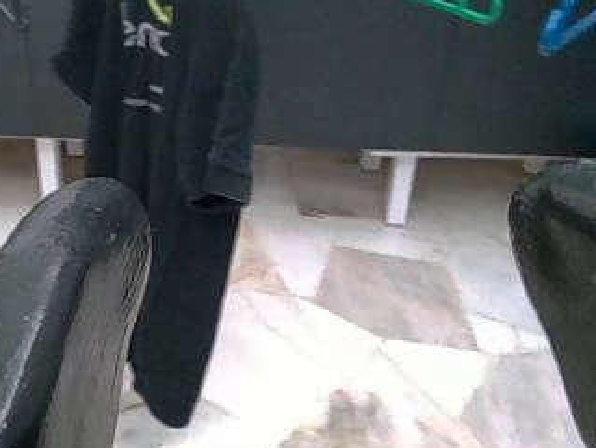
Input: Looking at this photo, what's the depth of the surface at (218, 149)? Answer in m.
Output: Maybe 0.691 m.
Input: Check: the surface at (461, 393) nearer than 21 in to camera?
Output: No
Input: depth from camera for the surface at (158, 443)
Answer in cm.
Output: The surface at (158, 443) sits about 107.9 cm away.
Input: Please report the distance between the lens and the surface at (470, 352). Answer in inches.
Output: 52.2 in.
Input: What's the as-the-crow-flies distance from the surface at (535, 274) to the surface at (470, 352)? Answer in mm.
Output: ~1270 mm
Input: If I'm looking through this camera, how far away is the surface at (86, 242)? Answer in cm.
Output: Around 7.5 cm.
